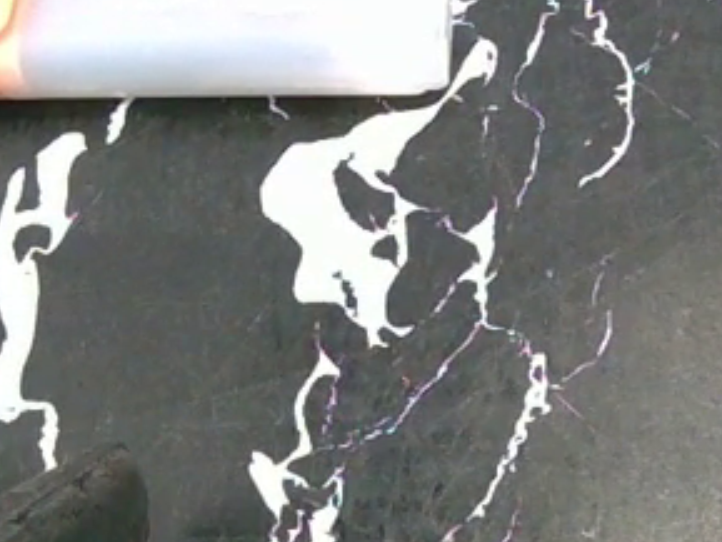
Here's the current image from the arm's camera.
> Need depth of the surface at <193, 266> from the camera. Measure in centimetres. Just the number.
18.2
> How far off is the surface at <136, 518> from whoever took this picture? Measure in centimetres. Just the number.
15.0
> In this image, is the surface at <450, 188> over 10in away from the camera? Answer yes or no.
no
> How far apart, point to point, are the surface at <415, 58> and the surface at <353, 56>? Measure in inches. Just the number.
0.4
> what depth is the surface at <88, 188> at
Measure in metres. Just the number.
0.193
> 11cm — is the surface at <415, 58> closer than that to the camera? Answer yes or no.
no
